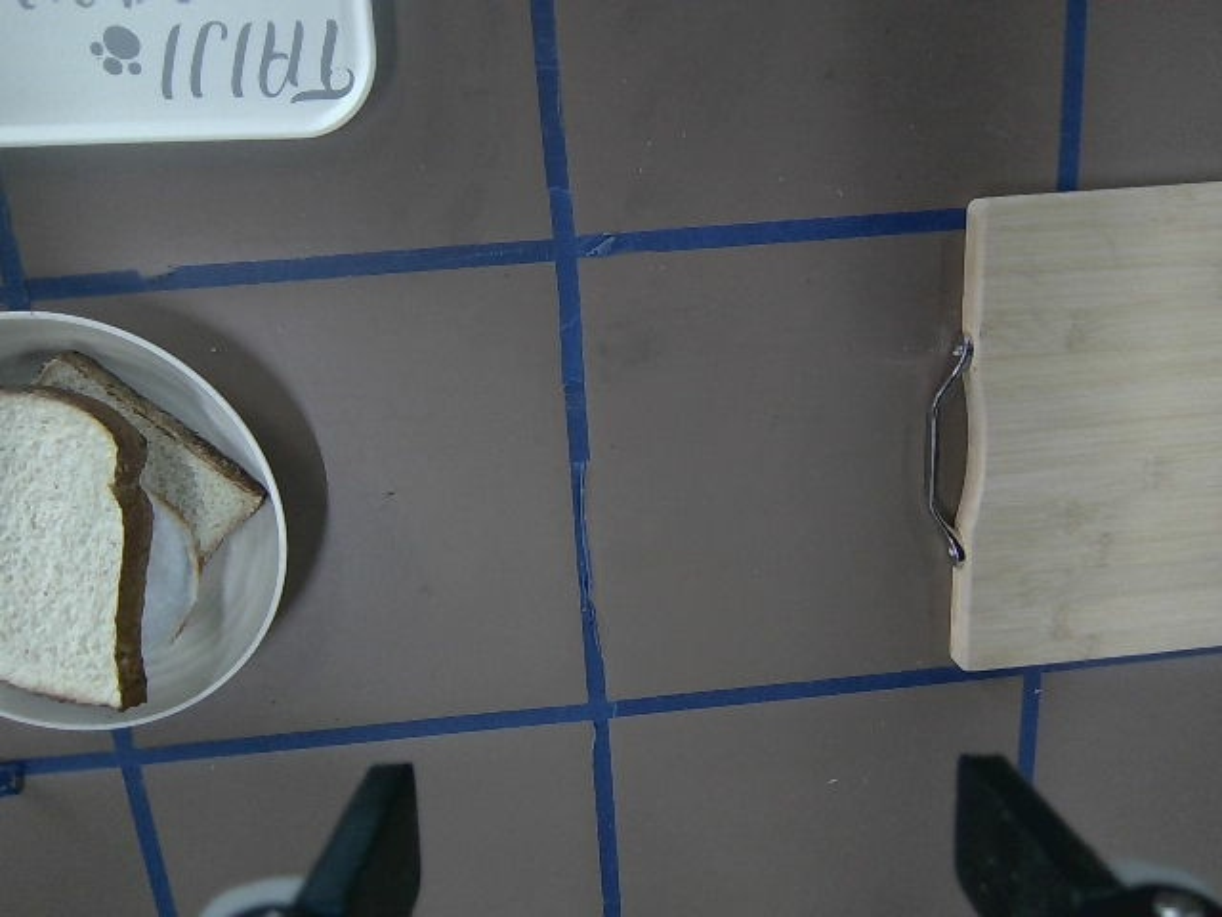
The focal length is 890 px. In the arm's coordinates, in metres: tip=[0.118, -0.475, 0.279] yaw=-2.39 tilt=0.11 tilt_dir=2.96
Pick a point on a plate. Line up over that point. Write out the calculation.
Plate: pixel (243, 574)
Going straight down, the gripper lands at: (602, 465)
Gap right in the picture ≈ -0.175 m
Gap up in the picture ≈ -0.046 m
Picture right, in the arm's axes = (cos(yaw), sin(yaw)) = (cos(-2.39), sin(-2.39)) = (-0.731, -0.683)
Picture up, in the arm's axes = (-sin(yaw), cos(yaw)) = (0.683, -0.731)
Move = gap right · picture right + gap up · picture up = -0.175 · (-0.731, -0.683) + (-0.046) · (0.683, -0.731) = (0.097, 0.153) m
Target = tip + move = (0.118, -0.475) + (0.097, 0.153) = (0.215, -0.322) m
Length of the move = √(0.097² + 0.153²) = 0.181 m
Lined up to begin with (within 0.02 m)? 0.181 ≥ 0.02, so no
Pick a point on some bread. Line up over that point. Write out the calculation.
Bread: pixel (73, 505)
Going straight down, the gripper lands at: (602, 465)
Gap right in the picture ≈ -0.227 m
Gap up in the picture ≈ 0.000 m
Picture right, in the arm's axes = (cos(yaw), sin(yaw)) = (cos(-2.39), sin(-2.39)) = (-0.731, -0.683)
Picture up, in the arm's axes = (-sin(yaw), cos(yaw)) = (0.683, -0.731)
Move = gap right · picture right + gap up · picture up = -0.227 · (-0.731, -0.683) + 0.000 · (0.683, -0.731) = (0.166, 0.155) m
Target = tip + move = (0.118, -0.475) + (0.166, 0.155) = (0.284, -0.320) m
Length of the move = √(0.166² + 0.155²) = 0.227 m
Lined up to begin with (within 0.02 m)? 0.227 ≥ 0.02, so no
